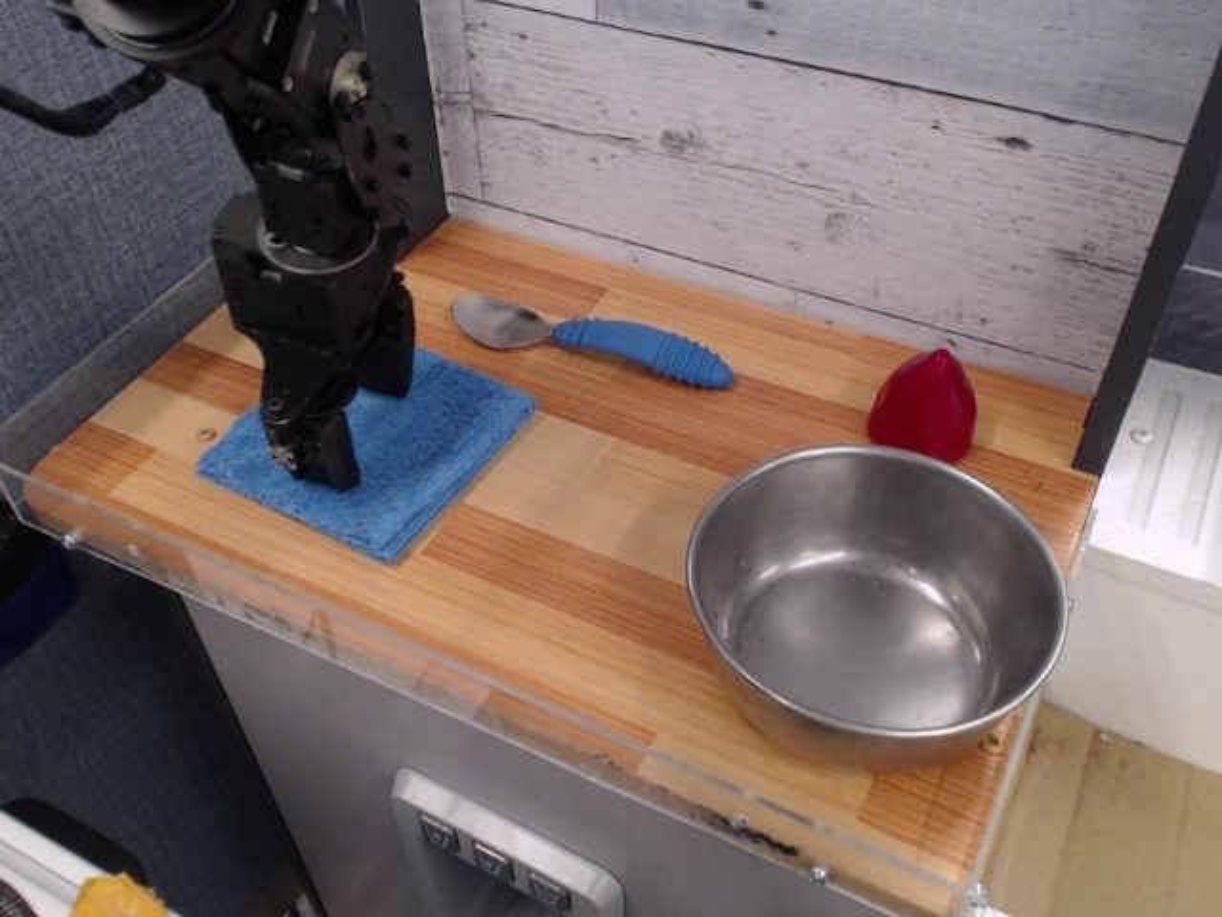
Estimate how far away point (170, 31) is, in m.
0.27
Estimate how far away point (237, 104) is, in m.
0.34
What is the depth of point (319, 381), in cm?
41.7
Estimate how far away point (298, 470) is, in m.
0.46
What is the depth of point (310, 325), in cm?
42.0
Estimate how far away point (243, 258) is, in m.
0.40
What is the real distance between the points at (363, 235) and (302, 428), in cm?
7.6
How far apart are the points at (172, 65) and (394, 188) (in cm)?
9.6
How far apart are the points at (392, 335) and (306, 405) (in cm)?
6.3
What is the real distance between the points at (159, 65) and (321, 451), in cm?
15.5
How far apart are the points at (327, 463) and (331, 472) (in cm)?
0.8
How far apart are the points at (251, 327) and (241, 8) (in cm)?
15.1
